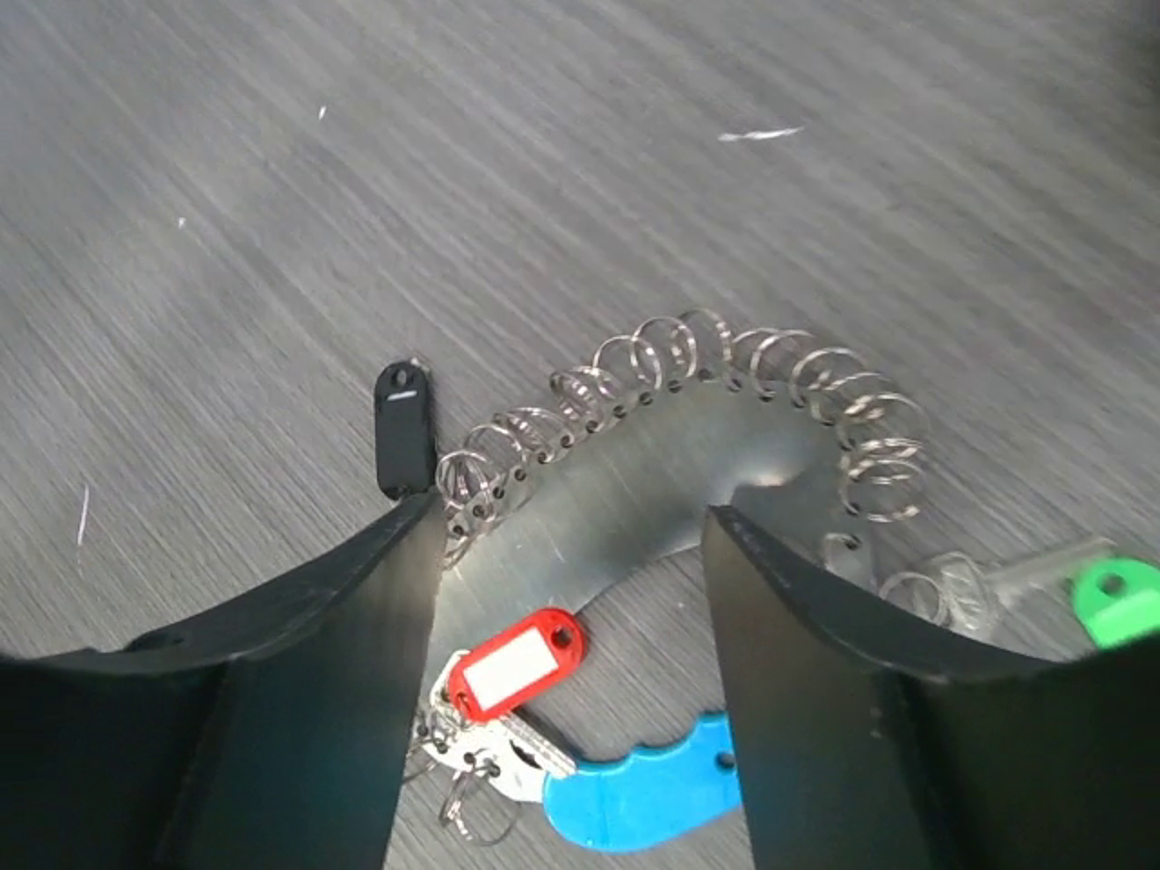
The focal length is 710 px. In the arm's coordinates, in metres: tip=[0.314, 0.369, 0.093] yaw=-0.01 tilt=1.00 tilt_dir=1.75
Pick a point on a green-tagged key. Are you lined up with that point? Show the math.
Green-tagged key: at (1117, 589)
Where the gripper would land if it went straight down: (640, 515)
Error right in the image ~ 0.125 m
Error up in the image ~ -0.018 m
Image right, in the arm's axes = (cos(yaw), sin(yaw)) = (cos(-0.01), sin(-0.01)) = (1.000, -0.010)
Image up, in the arm's axes = (-sin(yaw), cos(yaw)) = (0.010, 1.000)
Move = error right * image right + error up * image up = 0.125 * (1.000, -0.010) + (-0.018) * (0.010, 1.000) = (0.125, -0.019) m
Goal = tip + move = (0.314, 0.369) + (0.125, -0.019) = (0.439, 0.350) m
Distance to move = sqrt(0.125**2 + (-0.019)**2) = 0.126 m
Lined up (within 0.02 m)? 0.126 >= 0.02, so no
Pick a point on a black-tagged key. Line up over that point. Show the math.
Black-tagged key: at (405, 430)
Where the gripper would land if it went straight down: (640, 515)
Error right in the image ~ -0.079 m
Error up in the image ~ 0.027 m
Image right, in the arm's axes = (cos(yaw), sin(yaw)) = (cos(-0.01), sin(-0.01)) = (1.000, -0.010)
Image up, in the arm's axes = (-sin(yaw), cos(yaw)) = (0.010, 1.000)
Move = error right * image right + error up * image up = -0.079 * (1.000, -0.010) + 0.027 * (0.010, 1.000) = (-0.079, 0.028) m
Goal = tip + move = (0.314, 0.369) + (-0.079, 0.028) = (0.235, 0.397) m
Distance to move = sqrt((-0.079)**2 + 0.028**2) = 0.084 m
Already lined up (within 0.02 m)? 0.084 >= 0.02, so no
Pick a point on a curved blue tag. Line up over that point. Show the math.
Curved blue tag: at (638, 802)
Where the gripper would land if it went straight down: (640, 515)
Error right in the image ~ 0.000 m
Error up in the image ~ -0.086 m
Image right, in the arm's axes = (cos(yaw), sin(yaw)) = (cos(-0.01), sin(-0.01)) = (1.000, -0.010)
Image up, in the arm's axes = (-sin(yaw), cos(yaw)) = (0.010, 1.000)
Move = error right * image right + error up * image up = 0.000 * (1.000, -0.010) + (-0.086) * (0.010, 1.000) = (-0.001, -0.086) m
Goal = tip + move = (0.314, 0.369) + (-0.001, -0.086) = (0.313, 0.283) m
Distance to move = sqrt((-0.001)**2 + (-0.086)**2) = 0.086 m
Already lined up (within 0.02 m)? 0.086 >= 0.02, so no
